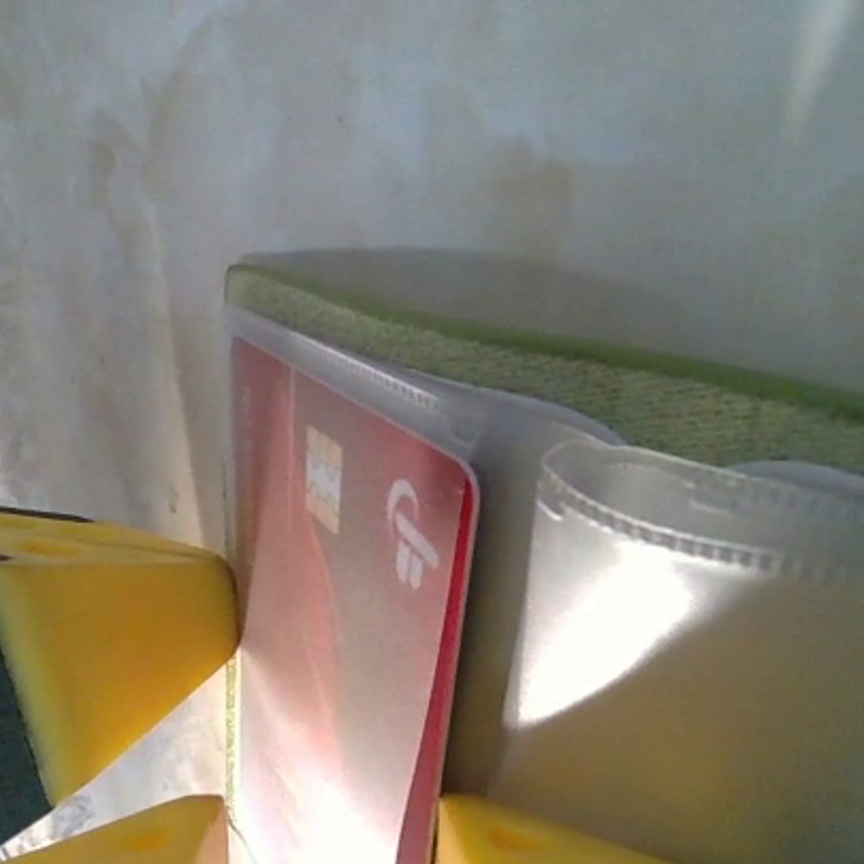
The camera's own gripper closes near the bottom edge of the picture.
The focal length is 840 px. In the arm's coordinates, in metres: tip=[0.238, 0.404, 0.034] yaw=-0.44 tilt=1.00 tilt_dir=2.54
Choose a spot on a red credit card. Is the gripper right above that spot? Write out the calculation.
Red credit card: pixel (355, 619)
Where the gripper would land: (397, 807)
Offset right in the image ≈ -0.009 m
Offset up in the image ≈ 0.020 m
Image right, in the arm's axes = (cos(yaw), sin(yaw)) = (cos(-0.44), sin(-0.44)) = (0.905, -0.426)
Image up, in the arm's axes = (-sin(yaw), cos(yaw)) = (0.426, 0.905)
Move = offset right × image right + offset up × image up = -0.009 × (0.905, -0.426) + 0.020 × (0.426, 0.905) = (0.000, 0.022) m
New position = tip + move = (0.238, 0.404) + (0.000, 0.022) = (0.238, 0.426) m
Length of the move = √(0.000² + 0.022²) = 0.022 m
Lined up (within 0.02 m)? 0.022 ≥ 0.02, so no
